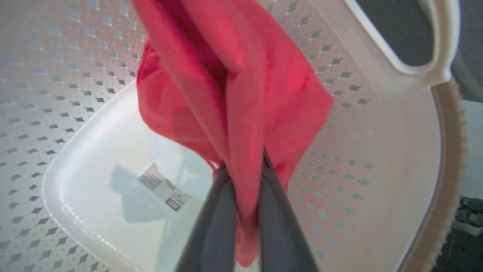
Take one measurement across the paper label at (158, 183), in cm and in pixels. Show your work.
Real size ≈ 5.9 cm
Endpoints: (144, 171), (184, 206)
Size in the image = √((184 − 144)² + (206 − 171)²) = 53 px
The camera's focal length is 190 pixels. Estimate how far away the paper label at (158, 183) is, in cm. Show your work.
Depth = focal length × real size ÷ size in the image = 190 × 5.9 ÷ 53 = 21.2 cm
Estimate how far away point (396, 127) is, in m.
0.133
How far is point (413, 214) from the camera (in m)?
0.115
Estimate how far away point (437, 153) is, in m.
0.114
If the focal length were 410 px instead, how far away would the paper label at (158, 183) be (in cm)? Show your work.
Depth = focal length × real size ÷ size in the image = 410 × 5.9 ÷ 53 = 45.6 cm
